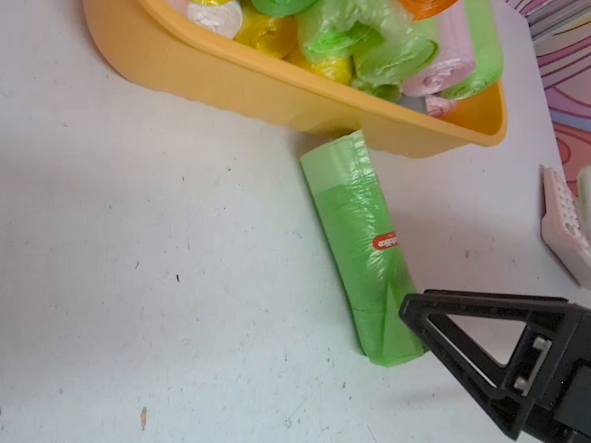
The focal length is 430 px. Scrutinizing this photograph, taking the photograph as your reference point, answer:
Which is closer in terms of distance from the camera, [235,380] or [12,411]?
[12,411]

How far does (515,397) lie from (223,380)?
0.490 feet

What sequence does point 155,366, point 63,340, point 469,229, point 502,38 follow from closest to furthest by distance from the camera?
point 63,340 < point 155,366 < point 469,229 < point 502,38

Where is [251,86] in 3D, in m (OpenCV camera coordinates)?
(-0.025, -0.066, 0.225)

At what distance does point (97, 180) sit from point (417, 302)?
0.651 ft

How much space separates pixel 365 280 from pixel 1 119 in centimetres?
23.3

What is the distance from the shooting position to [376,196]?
301mm

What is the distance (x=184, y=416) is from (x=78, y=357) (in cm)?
6.4

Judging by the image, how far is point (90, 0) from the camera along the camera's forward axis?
195 mm

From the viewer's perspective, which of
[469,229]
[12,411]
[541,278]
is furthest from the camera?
[541,278]

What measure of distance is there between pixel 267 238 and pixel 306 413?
0.105 meters

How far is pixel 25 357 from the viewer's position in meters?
0.163

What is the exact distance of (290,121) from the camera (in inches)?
11.11

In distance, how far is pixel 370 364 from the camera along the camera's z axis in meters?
0.321

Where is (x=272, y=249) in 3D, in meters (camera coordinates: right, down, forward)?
(-0.017, 0.017, 0.281)

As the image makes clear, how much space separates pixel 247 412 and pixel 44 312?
0.124 metres

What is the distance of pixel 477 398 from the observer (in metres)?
0.255

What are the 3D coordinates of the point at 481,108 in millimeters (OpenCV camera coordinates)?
(150, -88, 405)

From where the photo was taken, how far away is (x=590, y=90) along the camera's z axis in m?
0.764

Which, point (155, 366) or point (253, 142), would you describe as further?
point (253, 142)

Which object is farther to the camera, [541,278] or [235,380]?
[541,278]

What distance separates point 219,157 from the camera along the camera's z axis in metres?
0.268

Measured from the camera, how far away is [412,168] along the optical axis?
0.425 m
